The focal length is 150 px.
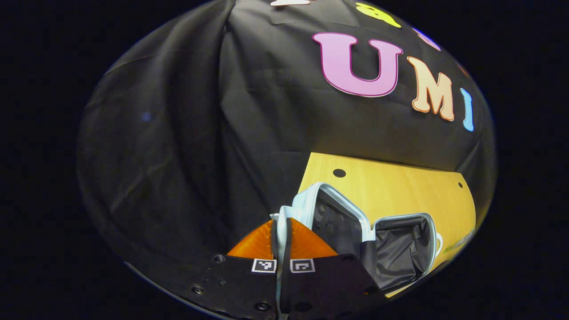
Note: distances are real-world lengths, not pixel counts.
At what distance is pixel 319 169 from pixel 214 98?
1.817ft

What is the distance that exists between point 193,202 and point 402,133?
959mm

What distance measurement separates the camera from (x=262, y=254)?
7.6cm

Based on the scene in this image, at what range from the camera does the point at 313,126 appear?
1.848 feet

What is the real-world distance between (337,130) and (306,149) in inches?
6.92

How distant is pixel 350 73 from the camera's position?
14.32 inches

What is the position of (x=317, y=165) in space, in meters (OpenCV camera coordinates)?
(0.139, 0.016, 0.580)

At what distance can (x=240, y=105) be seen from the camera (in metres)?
0.549

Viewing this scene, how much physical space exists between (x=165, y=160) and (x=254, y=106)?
441 mm

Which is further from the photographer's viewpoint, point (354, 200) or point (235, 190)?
point (235, 190)

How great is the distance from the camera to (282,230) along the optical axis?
0.114m

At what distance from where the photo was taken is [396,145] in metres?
0.484

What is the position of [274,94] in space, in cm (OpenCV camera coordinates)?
(-4.0, -30.7, 50.8)

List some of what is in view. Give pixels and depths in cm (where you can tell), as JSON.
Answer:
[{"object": "wooden table", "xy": [400, 191], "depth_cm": 40.8}, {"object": "suitcase", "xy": [400, 249]}]

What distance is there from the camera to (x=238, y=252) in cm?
7.6

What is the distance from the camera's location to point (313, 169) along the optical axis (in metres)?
0.563

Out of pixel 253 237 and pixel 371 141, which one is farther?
pixel 371 141

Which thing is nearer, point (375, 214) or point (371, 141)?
point (375, 214)
